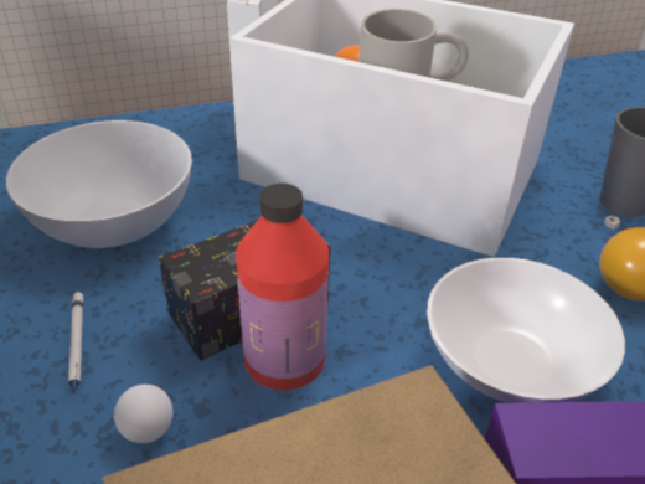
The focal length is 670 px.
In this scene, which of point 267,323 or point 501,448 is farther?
point 267,323

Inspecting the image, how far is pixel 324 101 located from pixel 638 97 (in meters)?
0.528

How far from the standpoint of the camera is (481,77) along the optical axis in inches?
30.70

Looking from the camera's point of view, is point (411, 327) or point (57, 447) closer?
point (57, 447)

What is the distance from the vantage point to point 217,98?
1.076 m

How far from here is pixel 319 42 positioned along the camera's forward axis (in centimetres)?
84.5

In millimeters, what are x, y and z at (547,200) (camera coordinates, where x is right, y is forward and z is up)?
(252, 757, 46)

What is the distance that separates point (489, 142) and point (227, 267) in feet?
0.854

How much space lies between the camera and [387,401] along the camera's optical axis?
45.1 cm

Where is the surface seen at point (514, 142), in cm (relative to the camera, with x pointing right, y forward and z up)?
(16.9, 59.8, 8.8)

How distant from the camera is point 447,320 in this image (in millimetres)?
582

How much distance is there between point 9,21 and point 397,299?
67.9 centimetres

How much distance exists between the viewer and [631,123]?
0.726m

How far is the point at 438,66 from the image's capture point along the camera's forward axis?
31.30 inches

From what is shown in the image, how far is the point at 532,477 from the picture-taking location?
413mm

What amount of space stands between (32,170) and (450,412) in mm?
496
